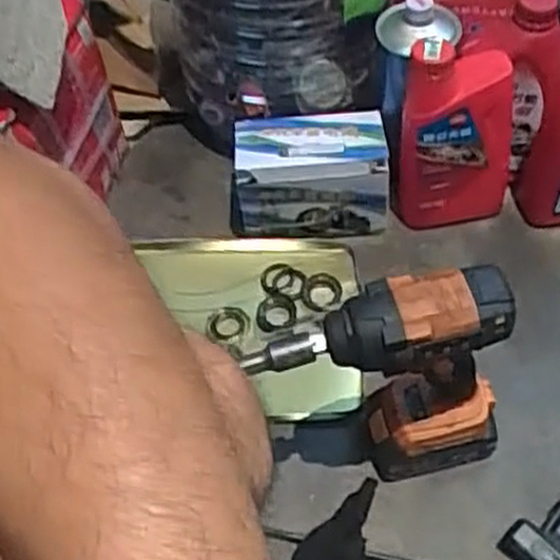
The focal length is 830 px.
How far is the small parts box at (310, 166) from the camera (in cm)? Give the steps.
Opposite edges: (232, 173), (389, 173)
Physical span parallel to the image plane ≈ 17.0 cm
Span in pixels = 389 − 232 = 157 px
Distance = focal length × physical span ÷ span in pixels = 830 × 17.0 ÷ 157 = 89.9 cm
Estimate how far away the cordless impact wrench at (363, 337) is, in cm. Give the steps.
Opposite edges: (241, 364), (476, 364)
Physical span parallel to the image plane ≈ 18.9 cm
Span in pixels = 476 − 241 = 235 px
Distance = focal length × physical span ÷ span in pixels = 830 × 18.9 ÷ 235 = 66.8 cm
